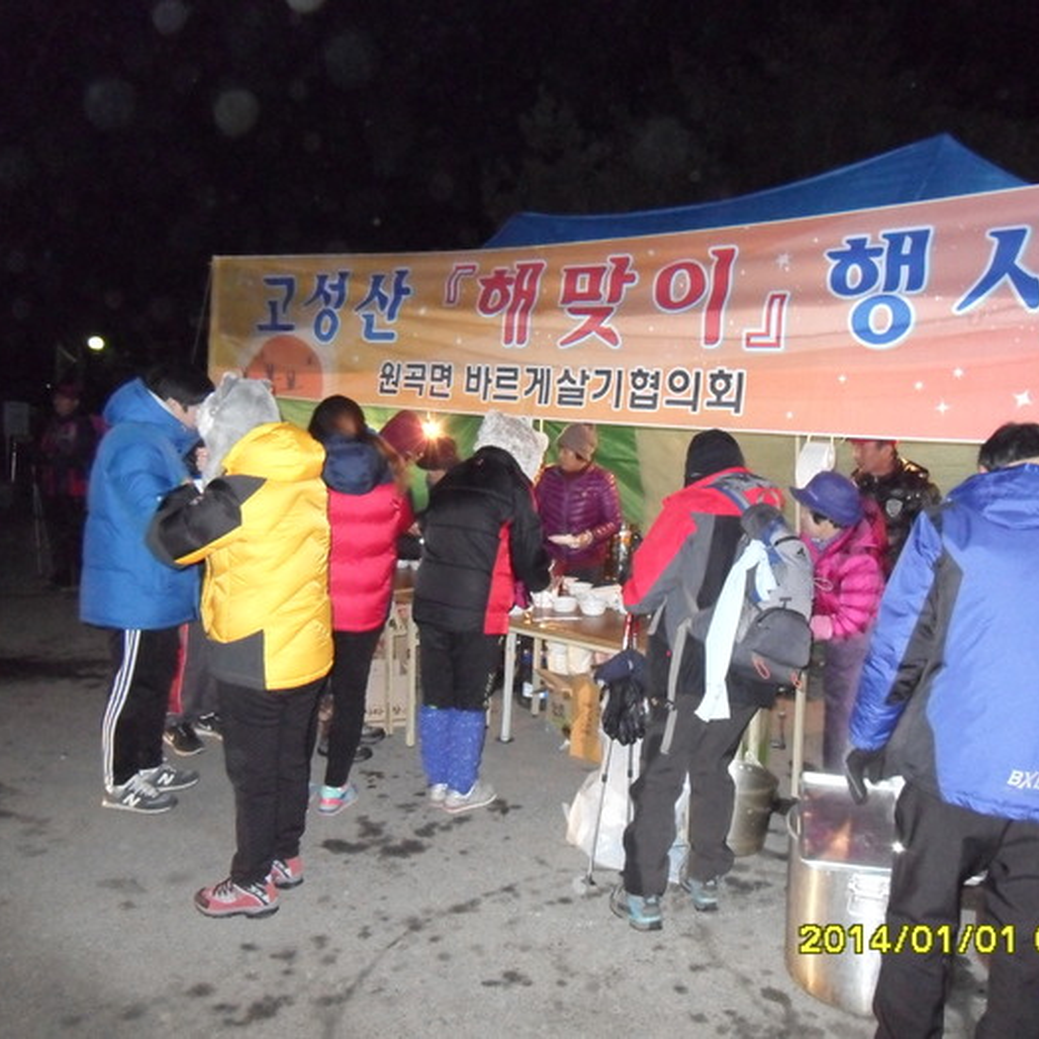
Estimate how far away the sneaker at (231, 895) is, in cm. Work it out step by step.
Edges: (193, 897), (278, 897)
Physical size across the view ~ 26.4 cm
Size in the image = 278 - 193 = 85 px
Focal length ~ 960 px
Distance from the camera = focal length * physical size / size in the image = 960 * 26.4 / 85 = 298.2 cm
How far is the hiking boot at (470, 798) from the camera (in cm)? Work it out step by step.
Edges: (443, 807), (494, 791)
Physical size across the view ~ 20.5 cm
Size in the image = sqrt((494 - 443)**2 + (807 - 791)**2) = 53 px
Distance from the camera = focal length * physical size / size in the image = 960 * 20.5 / 53 = 371.3 cm
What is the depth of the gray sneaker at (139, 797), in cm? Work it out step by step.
Edges: (103, 790), (177, 801)
Physical size across the view ~ 28.5 cm
Size in the image = sqrt((177 - 103)**2 + (801 - 790)**2) = 75 px
Distance from the camera = focal length * physical size / size in the image = 960 * 28.5 / 75 = 364.8 cm
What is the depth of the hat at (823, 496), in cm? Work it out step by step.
Edges: (808, 481), (863, 518)
Physical size across the view ~ 23.4 cm
Size in the image = sqrt((863 - 808)**2 + (518 - 481)**2) = 66 px
Distance from the camera = focal length * physical size / size in the image = 960 * 23.4 / 66 = 340.4 cm
